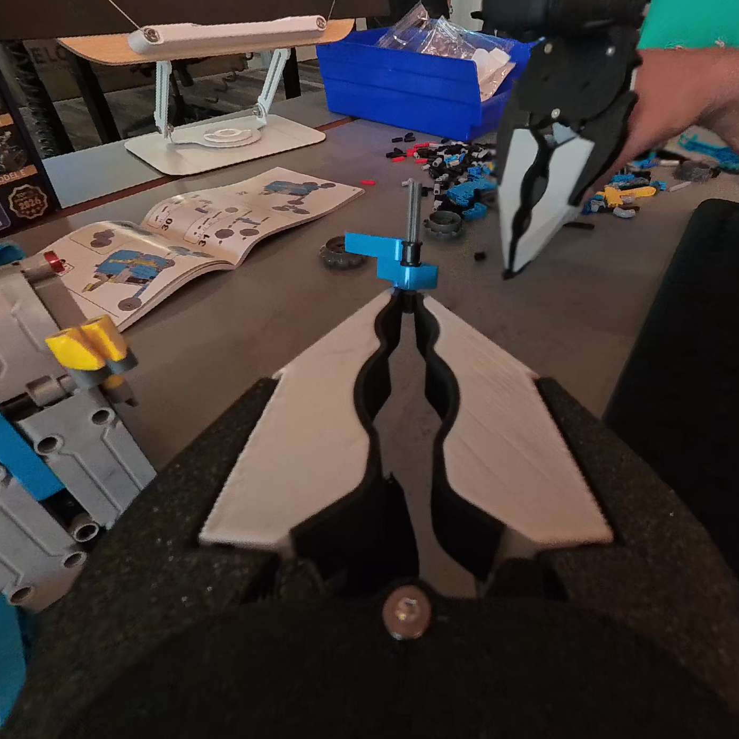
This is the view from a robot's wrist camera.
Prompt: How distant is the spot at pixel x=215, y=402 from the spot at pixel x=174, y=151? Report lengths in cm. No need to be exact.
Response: The Euclidean distance from the spot at pixel x=174, y=151 to the spot at pixel x=215, y=402 measures 45 centimeters.

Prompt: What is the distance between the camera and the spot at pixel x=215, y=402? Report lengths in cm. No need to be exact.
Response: The estimated depth of the spot at pixel x=215, y=402 from the camera is 26 centimeters.

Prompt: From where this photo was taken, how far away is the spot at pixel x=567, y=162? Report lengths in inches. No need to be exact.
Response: In camera coordinates, the spot at pixel x=567, y=162 has a depth of 10 inches.

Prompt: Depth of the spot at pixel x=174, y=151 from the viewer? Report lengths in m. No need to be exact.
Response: Measured from the camera, the spot at pixel x=174, y=151 is 0.55 meters away.

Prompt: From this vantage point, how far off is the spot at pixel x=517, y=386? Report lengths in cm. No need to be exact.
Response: The distance from the camera to the spot at pixel x=517, y=386 is 9 centimeters.

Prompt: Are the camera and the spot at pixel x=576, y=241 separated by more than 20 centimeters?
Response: yep

